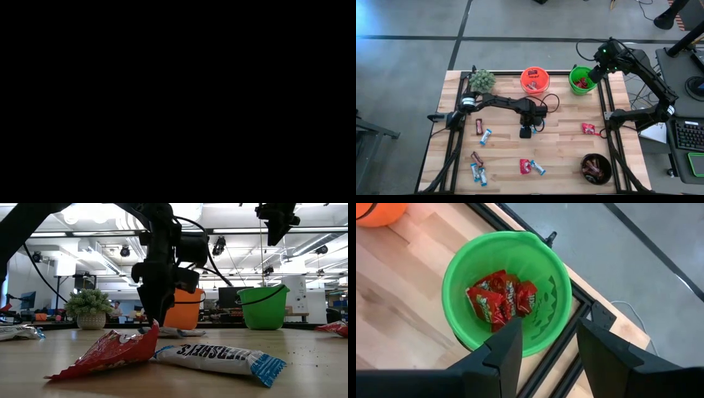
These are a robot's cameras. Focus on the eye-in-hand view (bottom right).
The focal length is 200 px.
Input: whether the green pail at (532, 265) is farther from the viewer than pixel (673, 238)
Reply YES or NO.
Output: NO
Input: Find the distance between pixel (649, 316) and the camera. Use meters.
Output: Around 1.437 m
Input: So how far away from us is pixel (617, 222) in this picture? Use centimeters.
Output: Around 147.5 cm
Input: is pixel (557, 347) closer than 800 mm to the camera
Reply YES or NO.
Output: YES
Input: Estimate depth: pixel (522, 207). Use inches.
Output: Around 51.8 in
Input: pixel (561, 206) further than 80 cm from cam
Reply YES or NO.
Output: YES
